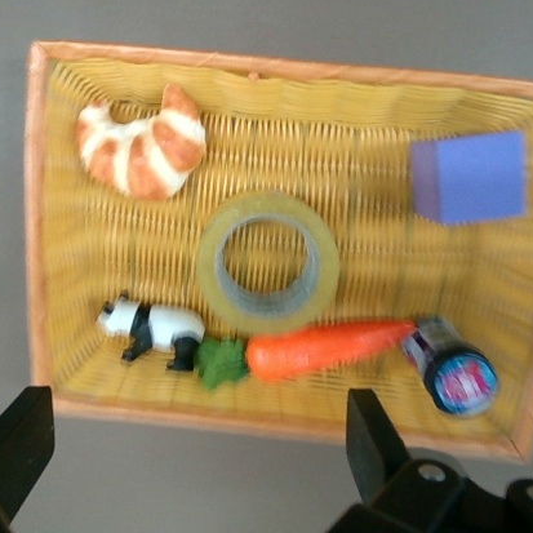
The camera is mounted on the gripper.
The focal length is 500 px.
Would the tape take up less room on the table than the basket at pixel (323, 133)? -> yes
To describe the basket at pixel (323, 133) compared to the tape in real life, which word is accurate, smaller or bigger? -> bigger
